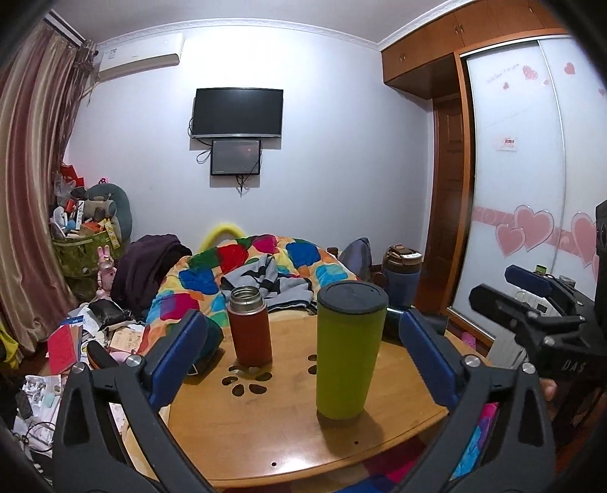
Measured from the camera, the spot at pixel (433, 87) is 175 cm away.
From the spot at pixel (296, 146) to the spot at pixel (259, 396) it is 195 cm.
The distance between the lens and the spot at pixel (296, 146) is 191 cm.
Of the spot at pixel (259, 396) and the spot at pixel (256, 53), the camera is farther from the spot at pixel (256, 53).
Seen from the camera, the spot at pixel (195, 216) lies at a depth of 182 cm.
